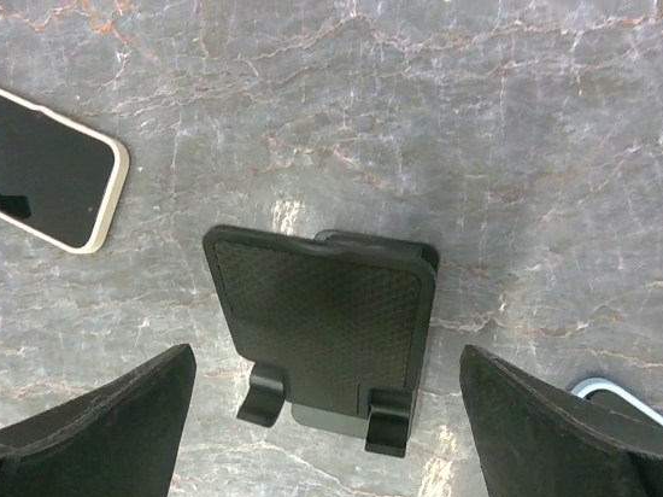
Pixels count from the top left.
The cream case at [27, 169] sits 0.26 meters from the gripper's fingertips.
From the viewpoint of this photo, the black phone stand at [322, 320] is 0.15 meters away.
